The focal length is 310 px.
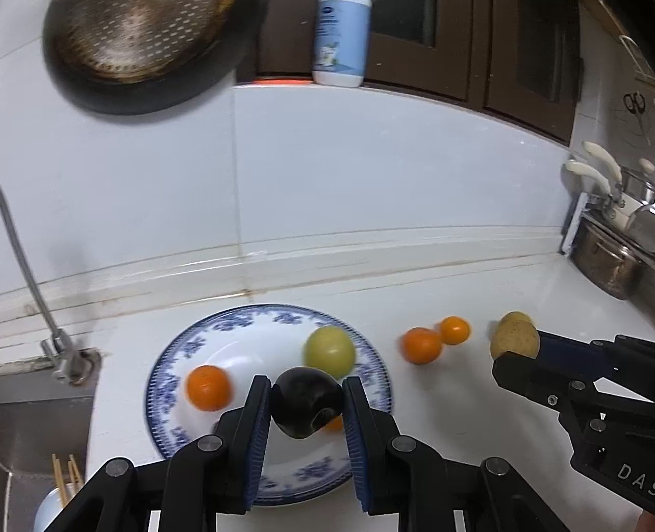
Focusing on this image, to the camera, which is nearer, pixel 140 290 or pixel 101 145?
pixel 101 145

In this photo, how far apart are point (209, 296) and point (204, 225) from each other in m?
0.09

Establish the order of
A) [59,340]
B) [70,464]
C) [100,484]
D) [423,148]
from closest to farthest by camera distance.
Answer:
[100,484] → [70,464] → [59,340] → [423,148]

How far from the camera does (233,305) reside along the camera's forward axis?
13.84 inches

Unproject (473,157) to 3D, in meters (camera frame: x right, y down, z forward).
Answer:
(0.213, -0.163, 0.403)

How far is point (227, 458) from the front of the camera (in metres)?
0.07

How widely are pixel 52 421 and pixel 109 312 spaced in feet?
0.50

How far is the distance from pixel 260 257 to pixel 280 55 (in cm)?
25.3

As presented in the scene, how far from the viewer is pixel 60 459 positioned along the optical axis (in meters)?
0.16

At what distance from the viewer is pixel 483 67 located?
0.40 metres

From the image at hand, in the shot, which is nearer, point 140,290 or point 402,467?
point 402,467

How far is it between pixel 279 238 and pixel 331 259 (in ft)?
0.23

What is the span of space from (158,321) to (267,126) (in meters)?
0.25

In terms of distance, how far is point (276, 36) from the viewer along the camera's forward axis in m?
0.30

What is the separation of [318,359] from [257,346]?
0.07 m

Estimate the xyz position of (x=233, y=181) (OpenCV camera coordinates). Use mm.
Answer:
(-97, -92, 314)

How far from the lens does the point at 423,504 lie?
49 millimetres

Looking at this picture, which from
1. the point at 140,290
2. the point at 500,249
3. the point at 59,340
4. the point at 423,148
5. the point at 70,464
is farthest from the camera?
the point at 500,249

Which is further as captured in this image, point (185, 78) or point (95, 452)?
point (185, 78)

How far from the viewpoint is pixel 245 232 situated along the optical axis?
0.35 metres

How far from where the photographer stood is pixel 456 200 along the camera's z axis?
0.43 meters

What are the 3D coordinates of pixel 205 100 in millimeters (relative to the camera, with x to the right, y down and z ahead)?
(-114, -166, 260)

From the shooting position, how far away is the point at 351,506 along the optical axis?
0.543 ft
